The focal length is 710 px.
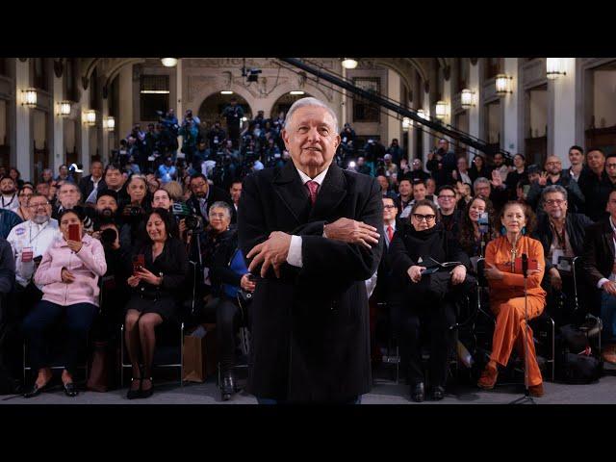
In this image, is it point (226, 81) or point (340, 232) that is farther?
point (226, 81)

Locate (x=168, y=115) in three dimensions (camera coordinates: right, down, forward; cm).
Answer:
(-284, -237, 1453)

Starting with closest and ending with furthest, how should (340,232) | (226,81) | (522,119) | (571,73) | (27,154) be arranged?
(340,232) → (571,73) → (522,119) → (27,154) → (226,81)

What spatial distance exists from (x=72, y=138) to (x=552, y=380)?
20211mm

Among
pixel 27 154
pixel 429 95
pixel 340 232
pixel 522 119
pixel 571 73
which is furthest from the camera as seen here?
pixel 429 95

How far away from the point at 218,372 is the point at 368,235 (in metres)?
3.78

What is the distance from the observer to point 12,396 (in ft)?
17.0

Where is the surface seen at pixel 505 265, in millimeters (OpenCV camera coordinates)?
(1535, 265, 5527)

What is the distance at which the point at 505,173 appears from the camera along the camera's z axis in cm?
1166

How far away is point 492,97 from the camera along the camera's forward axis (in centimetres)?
1702

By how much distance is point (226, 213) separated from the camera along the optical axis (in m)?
6.09

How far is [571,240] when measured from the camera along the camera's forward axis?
6246mm

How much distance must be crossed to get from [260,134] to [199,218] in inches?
369

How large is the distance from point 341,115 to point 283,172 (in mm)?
28946

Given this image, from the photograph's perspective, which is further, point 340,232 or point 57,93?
point 57,93

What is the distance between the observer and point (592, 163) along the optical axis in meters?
7.33

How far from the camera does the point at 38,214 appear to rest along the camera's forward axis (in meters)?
6.19

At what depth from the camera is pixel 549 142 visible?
13.3 m

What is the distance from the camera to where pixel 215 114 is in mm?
32906

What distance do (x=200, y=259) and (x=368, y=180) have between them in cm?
413

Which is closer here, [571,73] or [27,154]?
[571,73]

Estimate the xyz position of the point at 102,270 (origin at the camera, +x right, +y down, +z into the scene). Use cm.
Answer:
(-159, 31, 552)

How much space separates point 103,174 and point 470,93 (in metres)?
12.0
